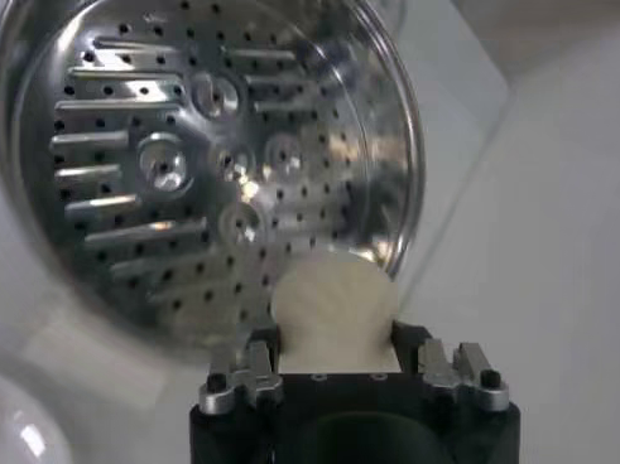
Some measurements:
Weighing the surface at x=130, y=300 against the surface at x=267, y=148 for camera distance, the nearer is the surface at x=130, y=300.
Comparing the surface at x=187, y=199 with the surface at x=349, y=78, the nearer to the camera is the surface at x=187, y=199.
The surface at x=619, y=359 has a depth from the camera of 365 millimeters.
Measured from the camera, the surface at x=599, y=351 is 382 millimeters away.
The photo places the surface at x=414, y=115 at a depth of 358 millimeters.
The surface at x=130, y=300 lies at a distance from the surface at x=187, y=199 of about 85 millimeters.
